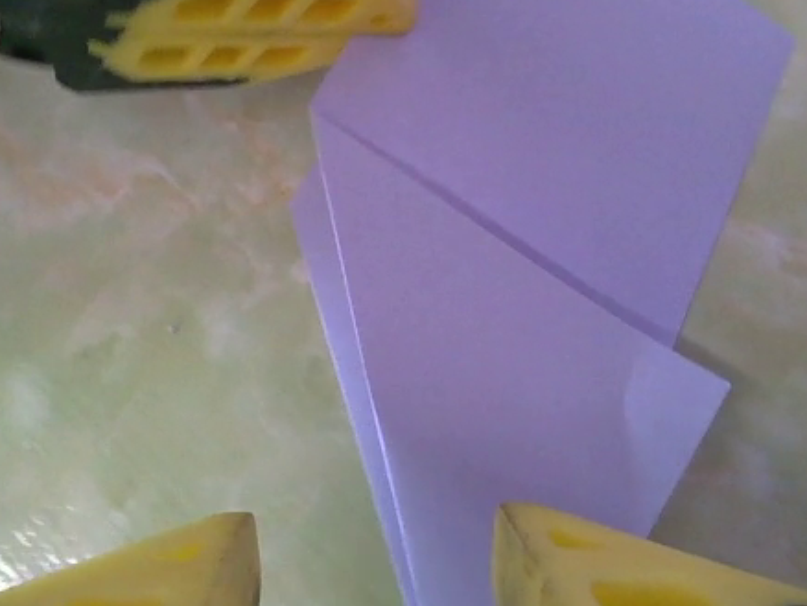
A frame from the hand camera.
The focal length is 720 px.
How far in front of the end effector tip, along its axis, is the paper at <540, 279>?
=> 8.0 cm
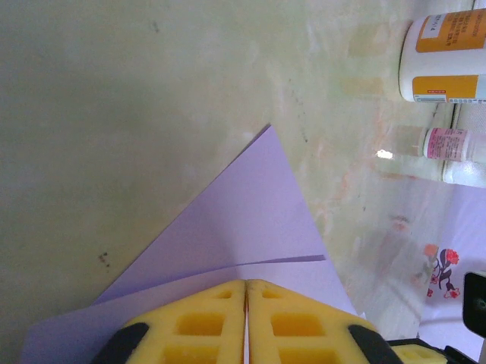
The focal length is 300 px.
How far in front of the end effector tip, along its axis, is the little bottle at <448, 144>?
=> 18.1 cm
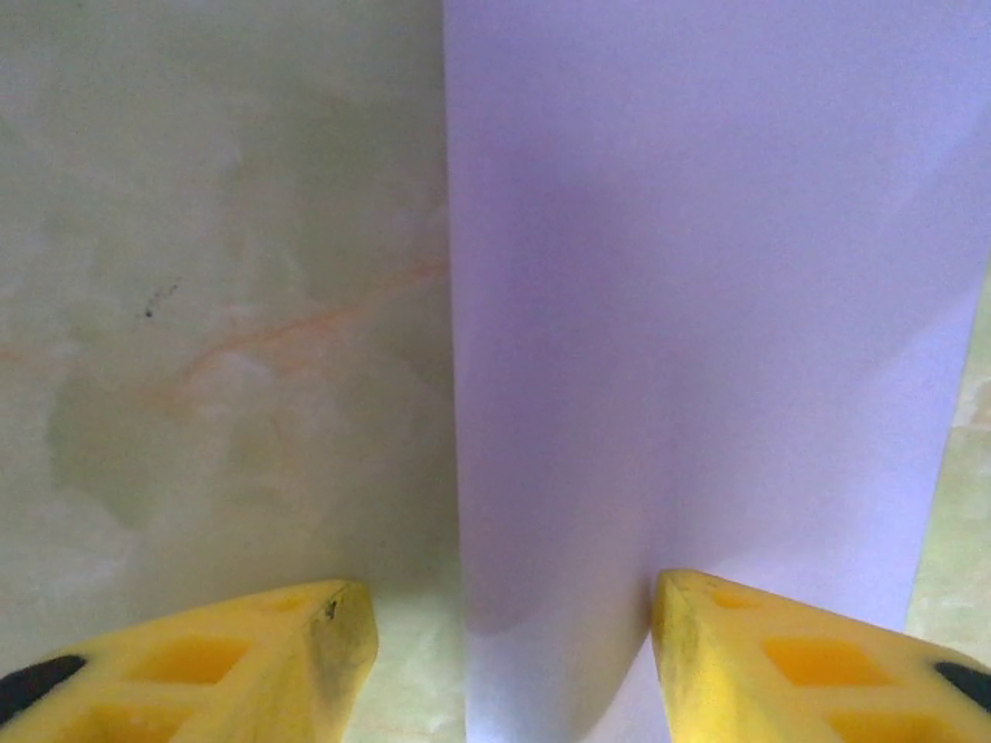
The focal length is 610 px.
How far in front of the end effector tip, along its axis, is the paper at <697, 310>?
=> 1.4 cm
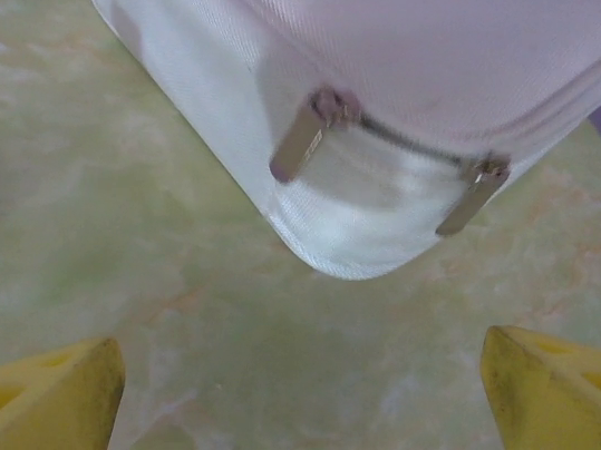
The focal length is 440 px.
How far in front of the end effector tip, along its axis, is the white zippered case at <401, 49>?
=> 7.1 cm
